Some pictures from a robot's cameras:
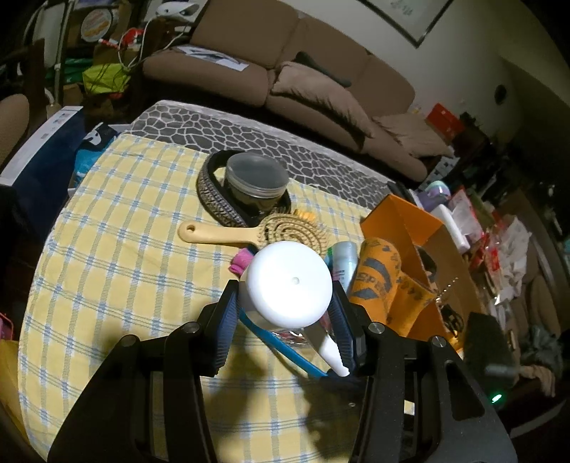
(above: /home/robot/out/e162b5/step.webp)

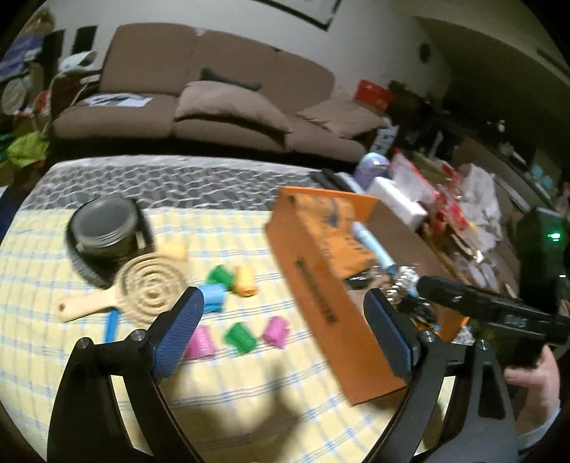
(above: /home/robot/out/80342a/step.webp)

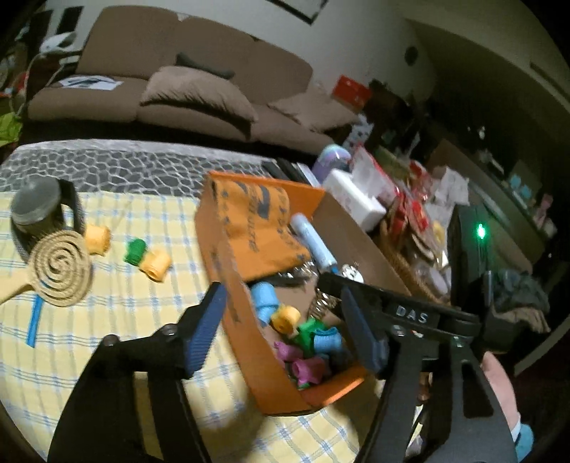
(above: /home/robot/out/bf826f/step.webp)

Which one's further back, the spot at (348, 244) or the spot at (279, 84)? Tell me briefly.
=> It would be the spot at (279, 84).
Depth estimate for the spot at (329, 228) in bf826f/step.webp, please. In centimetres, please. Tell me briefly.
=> About 41.1 centimetres from the camera.
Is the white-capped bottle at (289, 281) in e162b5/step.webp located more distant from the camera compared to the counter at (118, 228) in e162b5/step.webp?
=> nope
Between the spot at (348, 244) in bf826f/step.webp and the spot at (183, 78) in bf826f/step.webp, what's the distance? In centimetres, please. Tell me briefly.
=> 90.7 centimetres or so.
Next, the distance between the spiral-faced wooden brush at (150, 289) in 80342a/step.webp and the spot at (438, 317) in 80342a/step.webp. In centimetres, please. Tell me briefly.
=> Close to 43.3 centimetres.
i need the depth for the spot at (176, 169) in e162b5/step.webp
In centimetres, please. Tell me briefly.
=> About 29.1 centimetres.
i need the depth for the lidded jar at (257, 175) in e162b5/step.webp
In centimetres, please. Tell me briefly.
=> Somewhere near 26.3 centimetres.
